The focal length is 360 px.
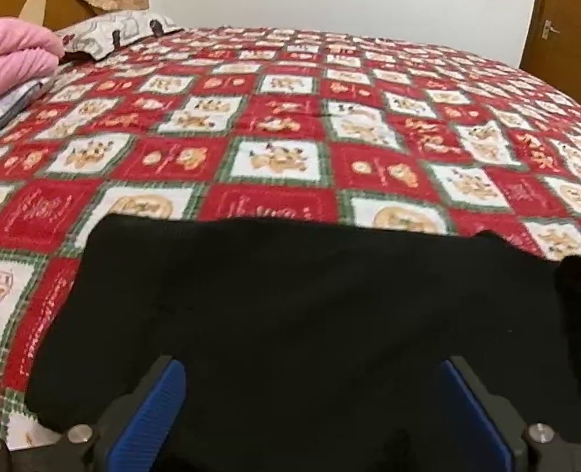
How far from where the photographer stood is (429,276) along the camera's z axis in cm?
18.3

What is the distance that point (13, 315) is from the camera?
164mm

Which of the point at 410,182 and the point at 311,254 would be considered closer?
the point at 311,254

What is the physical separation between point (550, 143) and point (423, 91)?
0.258 m

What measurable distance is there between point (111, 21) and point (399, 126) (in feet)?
3.033

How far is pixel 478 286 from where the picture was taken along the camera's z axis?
0.595ft

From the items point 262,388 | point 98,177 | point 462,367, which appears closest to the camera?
point 462,367

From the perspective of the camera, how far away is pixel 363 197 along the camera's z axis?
0.270 metres

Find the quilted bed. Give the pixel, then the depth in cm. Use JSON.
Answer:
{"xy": [296, 118], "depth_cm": 39.9}

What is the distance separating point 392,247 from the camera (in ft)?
0.636

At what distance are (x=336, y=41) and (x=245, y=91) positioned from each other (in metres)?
0.688

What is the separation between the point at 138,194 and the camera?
26.1 cm

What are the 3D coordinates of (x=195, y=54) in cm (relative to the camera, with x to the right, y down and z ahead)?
(-22.2, -42.0, 71.9)

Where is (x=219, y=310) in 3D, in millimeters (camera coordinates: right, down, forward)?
(-33, 34, 159)

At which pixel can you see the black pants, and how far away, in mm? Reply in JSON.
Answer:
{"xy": [319, 332], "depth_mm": 156}

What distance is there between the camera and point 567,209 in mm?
301

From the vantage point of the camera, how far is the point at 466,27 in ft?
6.094

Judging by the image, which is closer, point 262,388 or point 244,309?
point 262,388

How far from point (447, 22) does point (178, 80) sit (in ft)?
6.990
